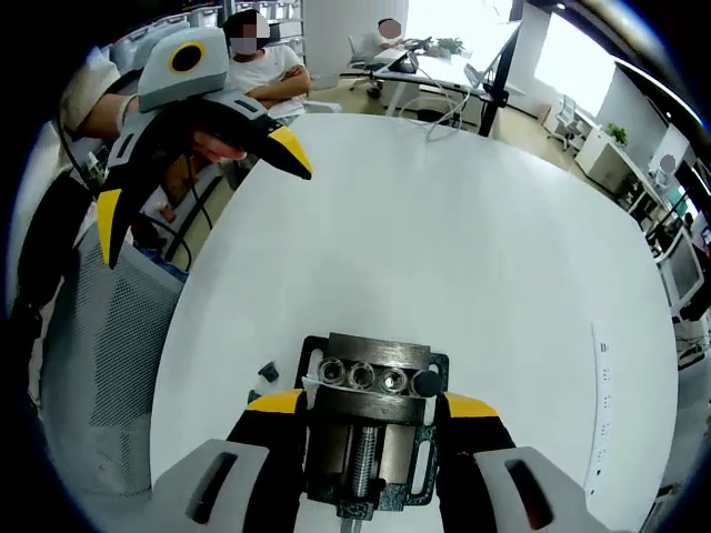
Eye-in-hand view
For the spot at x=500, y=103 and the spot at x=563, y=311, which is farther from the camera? The spot at x=500, y=103
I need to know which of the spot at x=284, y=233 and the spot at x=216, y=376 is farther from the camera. The spot at x=284, y=233
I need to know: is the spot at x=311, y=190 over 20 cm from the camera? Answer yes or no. Yes
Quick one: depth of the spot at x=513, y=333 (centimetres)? Approximately 22.1 cm
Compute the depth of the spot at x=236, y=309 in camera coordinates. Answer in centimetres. Approximately 22.8 cm
